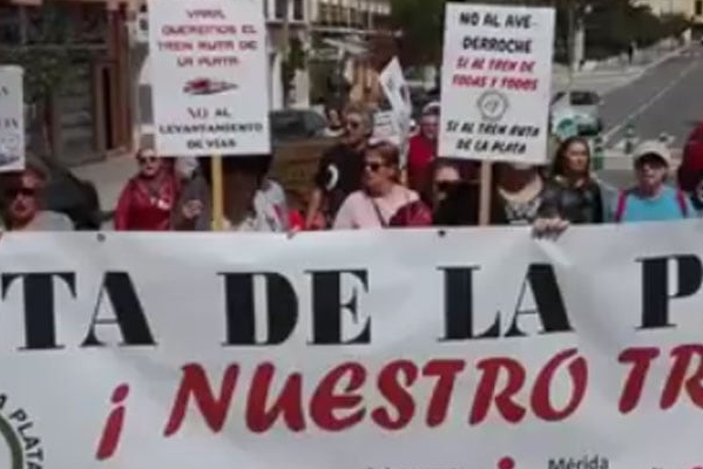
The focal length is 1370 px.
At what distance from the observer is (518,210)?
4.72m

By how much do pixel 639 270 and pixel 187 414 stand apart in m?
1.37

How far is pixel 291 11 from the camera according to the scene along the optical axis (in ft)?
16.6

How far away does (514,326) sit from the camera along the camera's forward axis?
3.97 meters

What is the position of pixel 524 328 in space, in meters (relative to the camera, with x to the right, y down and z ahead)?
(0.50, 0.27, 3.97)

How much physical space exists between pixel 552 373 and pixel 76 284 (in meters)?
1.39

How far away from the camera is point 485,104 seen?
440 centimetres

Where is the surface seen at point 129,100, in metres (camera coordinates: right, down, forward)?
(-0.87, -0.53, 5.42)

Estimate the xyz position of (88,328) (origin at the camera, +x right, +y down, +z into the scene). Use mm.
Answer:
(-743, 267, 3893)

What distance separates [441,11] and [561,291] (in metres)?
1.69

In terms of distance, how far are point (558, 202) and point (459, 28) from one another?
0.91m

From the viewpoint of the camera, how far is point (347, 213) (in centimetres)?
526

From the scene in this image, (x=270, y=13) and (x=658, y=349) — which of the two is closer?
(x=658, y=349)

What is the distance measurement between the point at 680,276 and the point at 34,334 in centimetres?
186

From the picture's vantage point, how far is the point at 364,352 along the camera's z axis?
3.95 meters

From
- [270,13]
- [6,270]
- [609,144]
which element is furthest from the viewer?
[609,144]

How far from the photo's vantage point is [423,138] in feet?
22.5

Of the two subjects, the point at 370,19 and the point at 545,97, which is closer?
the point at 545,97

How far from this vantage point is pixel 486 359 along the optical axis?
3.97m

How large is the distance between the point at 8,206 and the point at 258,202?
2.88 feet

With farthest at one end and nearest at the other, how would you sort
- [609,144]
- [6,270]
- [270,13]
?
[609,144] → [270,13] → [6,270]

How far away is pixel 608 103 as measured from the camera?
229 inches

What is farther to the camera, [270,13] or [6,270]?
[270,13]
